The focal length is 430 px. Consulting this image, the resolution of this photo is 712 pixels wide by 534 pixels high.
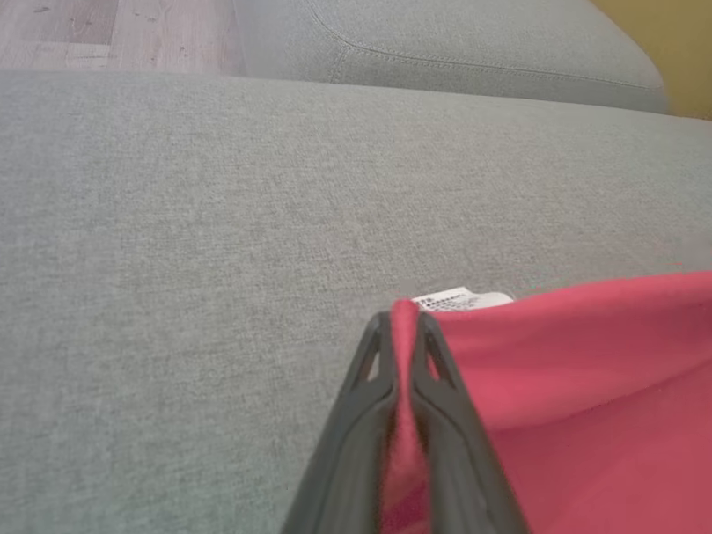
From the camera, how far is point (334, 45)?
46.0cm

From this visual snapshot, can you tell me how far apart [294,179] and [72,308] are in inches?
4.33

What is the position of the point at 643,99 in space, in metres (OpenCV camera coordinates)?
(0.404, -0.237, 0.574)

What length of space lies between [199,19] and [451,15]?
84.1 centimetres

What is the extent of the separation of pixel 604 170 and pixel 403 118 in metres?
0.144

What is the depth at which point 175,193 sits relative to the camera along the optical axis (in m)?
0.203

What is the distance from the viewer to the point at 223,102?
0.267 m

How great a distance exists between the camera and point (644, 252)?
231 millimetres

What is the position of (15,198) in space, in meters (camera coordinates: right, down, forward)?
(-0.140, -0.028, 0.189)

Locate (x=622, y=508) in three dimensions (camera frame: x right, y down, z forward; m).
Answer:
(0.096, 0.087, 0.140)

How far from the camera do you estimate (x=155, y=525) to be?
0.395 feet

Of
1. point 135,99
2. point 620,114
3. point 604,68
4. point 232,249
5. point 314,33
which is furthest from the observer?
point 604,68

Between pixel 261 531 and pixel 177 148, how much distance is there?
0.599ft

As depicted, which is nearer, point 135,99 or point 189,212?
point 189,212

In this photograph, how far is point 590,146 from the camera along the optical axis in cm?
31.1

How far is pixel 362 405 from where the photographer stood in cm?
7.5

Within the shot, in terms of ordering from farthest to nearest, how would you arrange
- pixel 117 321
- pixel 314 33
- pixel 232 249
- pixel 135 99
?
pixel 314 33 > pixel 135 99 > pixel 232 249 > pixel 117 321

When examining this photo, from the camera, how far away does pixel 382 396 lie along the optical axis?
77mm

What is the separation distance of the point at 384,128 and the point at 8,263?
199 mm

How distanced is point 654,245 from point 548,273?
0.087m

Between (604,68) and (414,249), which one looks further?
(604,68)

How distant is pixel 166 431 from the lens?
5.36 inches

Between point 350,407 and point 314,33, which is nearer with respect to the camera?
point 350,407
